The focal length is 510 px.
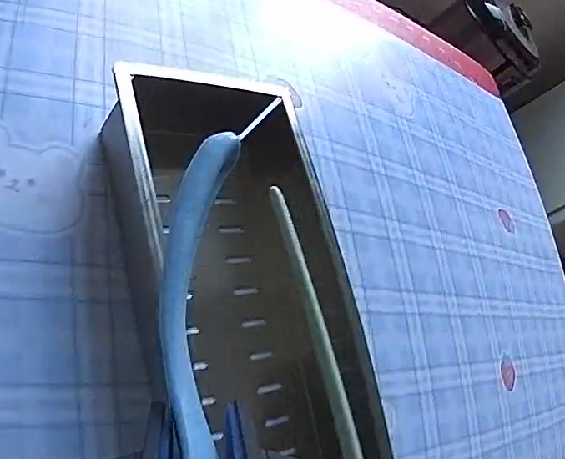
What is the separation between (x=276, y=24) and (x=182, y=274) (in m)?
0.290

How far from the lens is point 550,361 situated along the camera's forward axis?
43.6cm

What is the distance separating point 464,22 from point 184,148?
1.161 metres

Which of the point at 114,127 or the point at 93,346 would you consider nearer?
the point at 93,346

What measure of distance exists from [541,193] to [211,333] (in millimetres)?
1765

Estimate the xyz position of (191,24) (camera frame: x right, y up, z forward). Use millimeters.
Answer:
(-54, 133, 310)

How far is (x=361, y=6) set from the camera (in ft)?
1.556

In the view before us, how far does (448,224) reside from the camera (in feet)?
1.299

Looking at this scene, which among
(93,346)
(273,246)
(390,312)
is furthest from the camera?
(390,312)

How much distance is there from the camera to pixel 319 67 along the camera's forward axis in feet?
1.228

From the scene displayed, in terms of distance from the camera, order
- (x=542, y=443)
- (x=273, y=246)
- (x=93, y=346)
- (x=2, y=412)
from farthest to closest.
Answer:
(x=542, y=443) > (x=273, y=246) > (x=93, y=346) > (x=2, y=412)

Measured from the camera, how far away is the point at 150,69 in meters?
0.216

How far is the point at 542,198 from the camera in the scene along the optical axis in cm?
168.0

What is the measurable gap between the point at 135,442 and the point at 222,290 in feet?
0.273

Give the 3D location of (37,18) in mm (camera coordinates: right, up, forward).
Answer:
(-127, 119, 240)

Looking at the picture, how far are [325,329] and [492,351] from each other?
0.205 meters

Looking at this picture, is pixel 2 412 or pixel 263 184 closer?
pixel 2 412

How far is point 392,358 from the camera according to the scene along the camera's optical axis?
0.296 m

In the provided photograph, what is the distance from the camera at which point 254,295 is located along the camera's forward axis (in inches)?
9.78

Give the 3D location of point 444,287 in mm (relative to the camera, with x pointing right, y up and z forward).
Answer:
(118, -39, 359)

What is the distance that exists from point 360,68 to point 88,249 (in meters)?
0.290

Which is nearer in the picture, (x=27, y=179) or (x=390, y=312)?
(x=27, y=179)

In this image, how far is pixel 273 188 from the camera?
26.2cm
